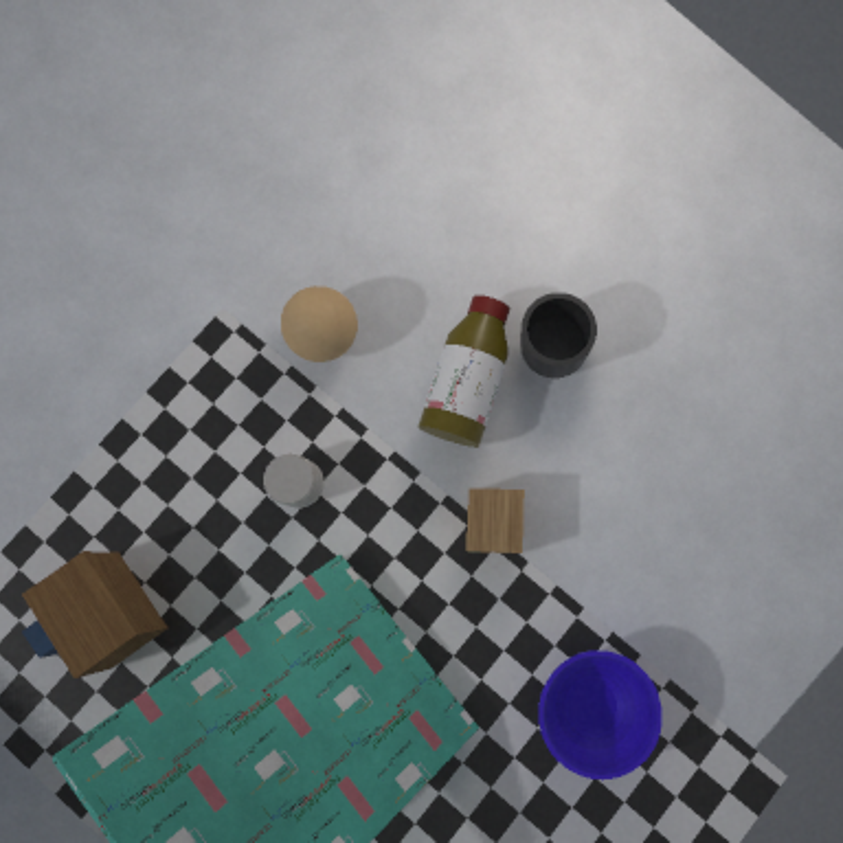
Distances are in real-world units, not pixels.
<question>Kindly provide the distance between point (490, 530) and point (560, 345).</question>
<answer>around 156 mm</answer>
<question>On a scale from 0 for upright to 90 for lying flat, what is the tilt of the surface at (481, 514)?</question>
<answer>around 90 degrees</answer>
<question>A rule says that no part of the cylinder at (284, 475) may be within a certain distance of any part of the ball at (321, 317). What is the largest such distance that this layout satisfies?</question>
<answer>around 71 mm</answer>
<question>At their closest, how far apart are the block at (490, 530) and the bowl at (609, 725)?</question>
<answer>around 78 mm</answer>
